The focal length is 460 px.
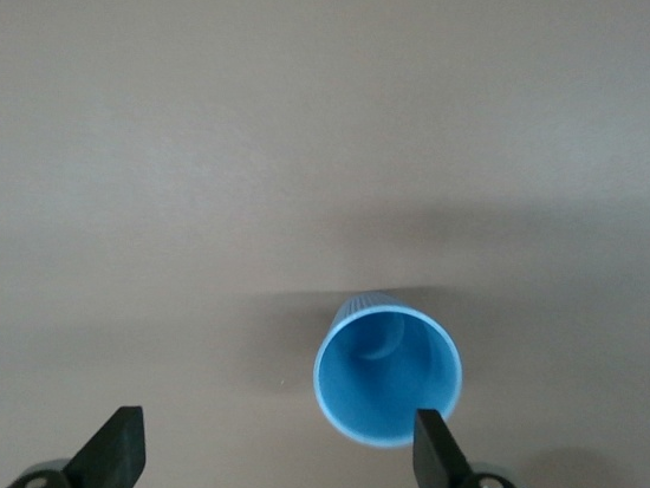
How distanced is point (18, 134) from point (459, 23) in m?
0.35

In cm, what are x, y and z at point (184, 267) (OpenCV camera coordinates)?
(-11.2, 1.9, 36.1)

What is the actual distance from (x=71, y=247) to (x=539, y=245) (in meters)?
0.37

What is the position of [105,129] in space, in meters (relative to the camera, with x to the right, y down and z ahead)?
(-0.170, -0.089, 0.352)

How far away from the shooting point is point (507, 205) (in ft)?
1.17

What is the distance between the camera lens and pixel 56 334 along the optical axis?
14.39 inches

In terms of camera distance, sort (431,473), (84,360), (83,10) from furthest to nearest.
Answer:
(84,360) → (83,10) → (431,473)

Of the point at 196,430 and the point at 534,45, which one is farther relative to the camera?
the point at 196,430

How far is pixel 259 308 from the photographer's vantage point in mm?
364

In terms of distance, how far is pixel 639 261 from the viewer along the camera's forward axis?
1.186 feet

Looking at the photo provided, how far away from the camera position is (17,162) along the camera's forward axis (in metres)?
0.35

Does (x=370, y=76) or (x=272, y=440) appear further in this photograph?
(x=272, y=440)

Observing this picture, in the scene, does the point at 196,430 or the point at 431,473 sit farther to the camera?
the point at 196,430

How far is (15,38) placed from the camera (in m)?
0.35

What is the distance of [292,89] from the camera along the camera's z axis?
35.0 cm

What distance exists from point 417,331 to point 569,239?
13.9cm

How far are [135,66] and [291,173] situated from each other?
0.472 feet

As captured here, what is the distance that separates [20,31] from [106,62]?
70mm

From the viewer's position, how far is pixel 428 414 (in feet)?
0.47

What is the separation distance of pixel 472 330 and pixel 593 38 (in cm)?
23.4

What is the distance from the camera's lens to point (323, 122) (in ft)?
1.16

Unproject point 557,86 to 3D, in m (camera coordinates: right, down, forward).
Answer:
(0.173, -0.117, 0.350)

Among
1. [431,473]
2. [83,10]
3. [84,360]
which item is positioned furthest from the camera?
[84,360]
